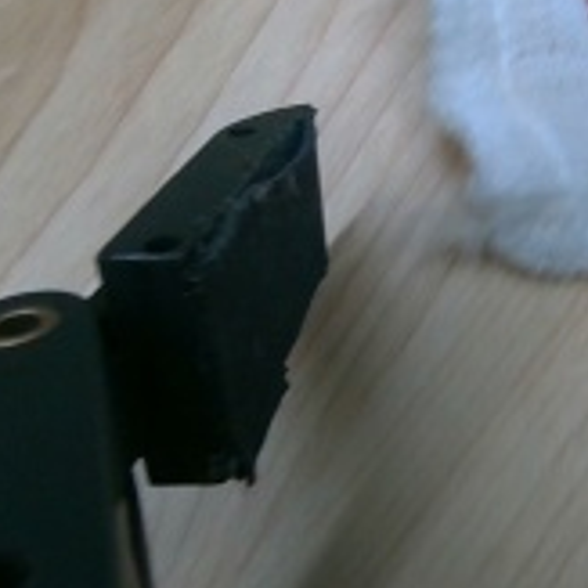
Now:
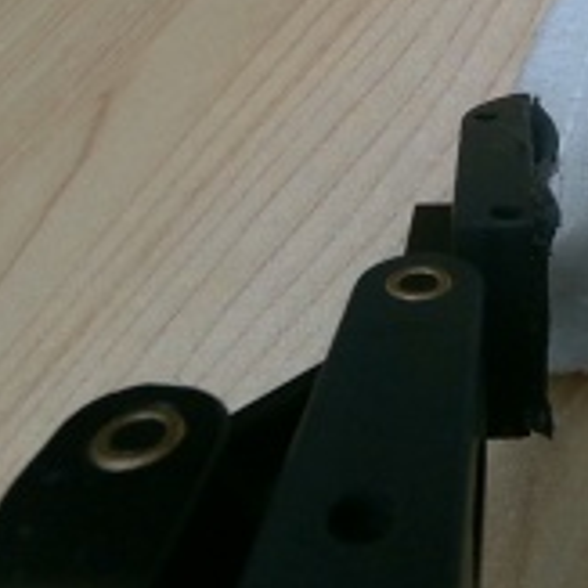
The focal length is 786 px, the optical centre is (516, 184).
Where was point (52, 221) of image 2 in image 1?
out of view
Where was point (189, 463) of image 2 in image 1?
on the gripper
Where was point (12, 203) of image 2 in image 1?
out of view
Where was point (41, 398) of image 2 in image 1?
out of view
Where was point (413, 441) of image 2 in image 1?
on the gripper
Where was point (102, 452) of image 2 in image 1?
on the gripper
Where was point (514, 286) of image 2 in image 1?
on the gripper
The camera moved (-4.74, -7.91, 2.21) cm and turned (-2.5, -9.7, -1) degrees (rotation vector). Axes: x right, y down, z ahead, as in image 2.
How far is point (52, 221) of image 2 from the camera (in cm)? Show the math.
Match in image 1: out of view, so can't triangulate
Depth by eye: about 13.8 cm
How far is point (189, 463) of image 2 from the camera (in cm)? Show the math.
Match in image 1: it moves with the camera, so can't triangulate
Depth by eye: about 5.8 cm
